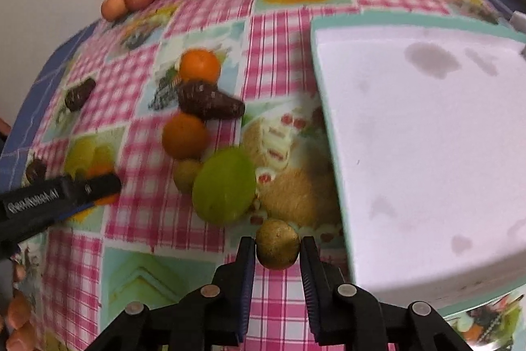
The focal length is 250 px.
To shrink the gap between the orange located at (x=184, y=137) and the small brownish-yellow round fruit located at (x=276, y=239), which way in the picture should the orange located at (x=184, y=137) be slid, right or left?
right

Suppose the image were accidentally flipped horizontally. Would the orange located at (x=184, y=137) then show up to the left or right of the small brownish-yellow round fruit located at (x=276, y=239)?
right

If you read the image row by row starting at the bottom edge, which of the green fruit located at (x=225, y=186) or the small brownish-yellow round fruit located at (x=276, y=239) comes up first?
the small brownish-yellow round fruit

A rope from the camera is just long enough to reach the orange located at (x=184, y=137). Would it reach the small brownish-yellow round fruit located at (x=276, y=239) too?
yes

